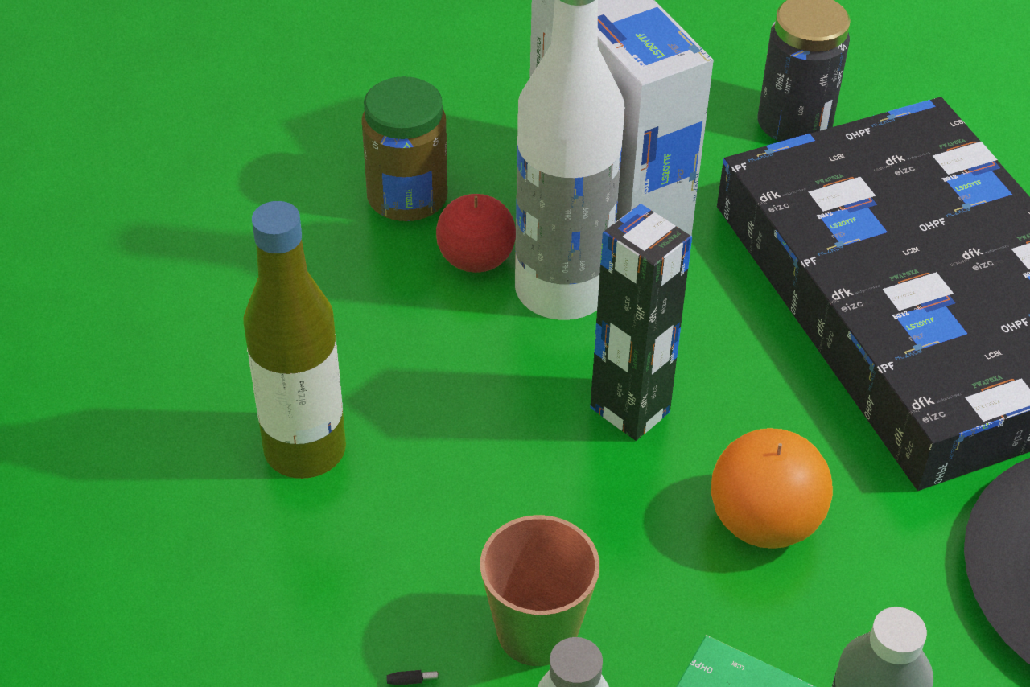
Looking at the picture, what's the actual width of the box at (639, 319)? A rough figure will do. Tell me briefly.

The box at (639, 319): about 6 centimeters.

length the jar at (405, 149) please
A rough figure will do. Tell me briefly.

I make the jar at (405, 149) about 12 centimeters.

How much jaw opening does the jar at (405, 149) require? A rough figure will do. Tell me briefly.

6 centimeters or so.

Depth of the box at (639, 319) from the viewer? A rough figure will do. Tell me briefly.

117 centimeters.

check: width of the bottle at (292, 351) < 10 centimeters? True or false?

True

